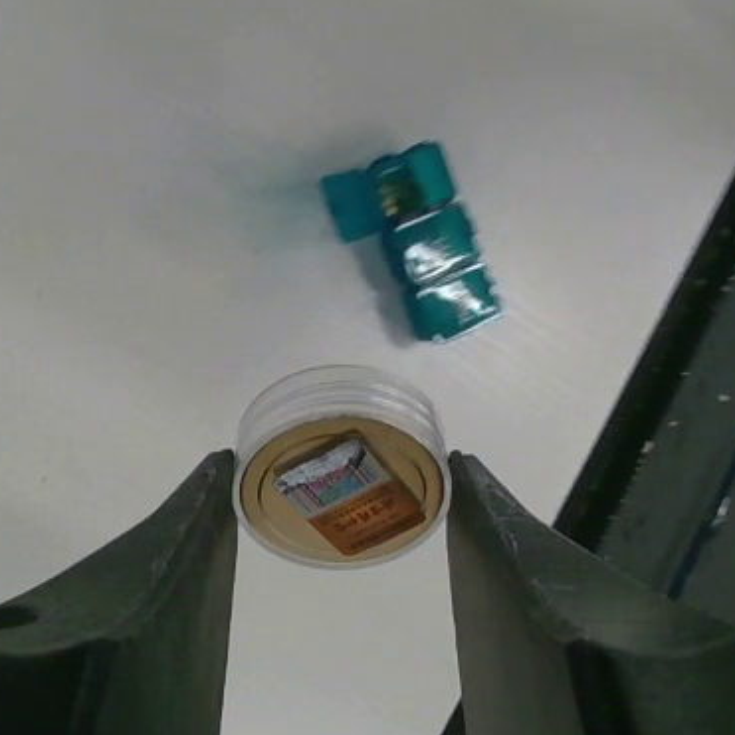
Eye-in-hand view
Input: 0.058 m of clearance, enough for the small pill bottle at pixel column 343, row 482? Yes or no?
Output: Yes.
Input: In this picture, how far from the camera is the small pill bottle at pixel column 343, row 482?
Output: Somewhere near 140 mm.
